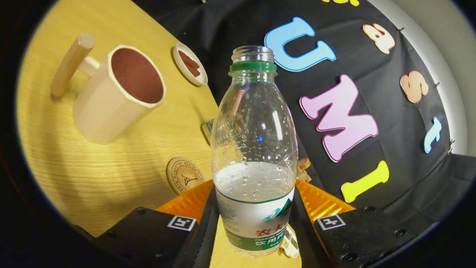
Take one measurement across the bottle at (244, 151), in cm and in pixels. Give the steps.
True span ≈ 5.3 cm
Edge pixels: (212, 153), (297, 148)
Span in pixels = √((297 - 212)² + (153 - 148)²) = 85 px
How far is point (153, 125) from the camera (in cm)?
25.8
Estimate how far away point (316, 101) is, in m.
0.675
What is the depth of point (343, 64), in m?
0.687
